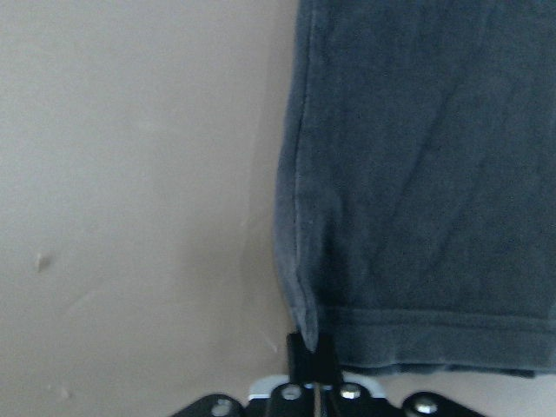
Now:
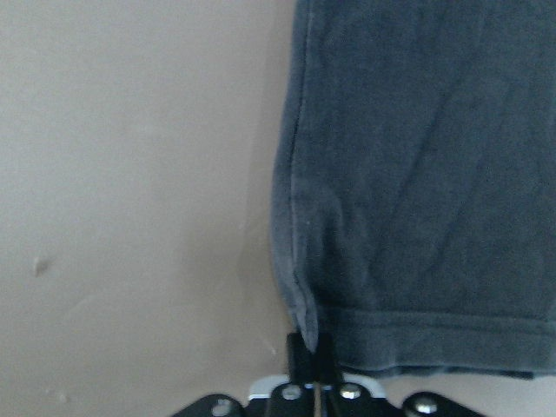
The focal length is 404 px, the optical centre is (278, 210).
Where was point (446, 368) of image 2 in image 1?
[446, 366]
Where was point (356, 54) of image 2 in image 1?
[360, 52]
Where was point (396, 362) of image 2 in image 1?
[396, 360]
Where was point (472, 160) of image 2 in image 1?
[476, 159]
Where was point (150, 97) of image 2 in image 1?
[153, 94]
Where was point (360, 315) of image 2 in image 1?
[360, 314]
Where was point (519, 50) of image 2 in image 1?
[523, 49]
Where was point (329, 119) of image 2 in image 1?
[332, 117]
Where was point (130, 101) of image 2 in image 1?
[133, 97]
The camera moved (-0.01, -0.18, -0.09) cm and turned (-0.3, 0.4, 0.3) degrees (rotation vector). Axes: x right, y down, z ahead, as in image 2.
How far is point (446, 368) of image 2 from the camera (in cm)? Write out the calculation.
Match in image 1: (446, 366)
Lens distortion: small
Corrected for the turn = (446, 366) rotated by (0.3, -0.4, -0.3) degrees = (443, 362)
Parallax in y = 362 - 368 = -6 px, too small to triangulate
Estimated depth ~ 17.4 cm
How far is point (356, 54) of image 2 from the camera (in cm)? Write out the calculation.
Match in image 1: (360, 52)
Lens distortion: small
Corrected for the turn = (360, 52) rotated by (0.3, -0.4, -0.3) degrees = (356, 49)
Parallax in y = 49 - 54 = -5 px, too small to triangulate
Estimated depth ~ 17.3 cm
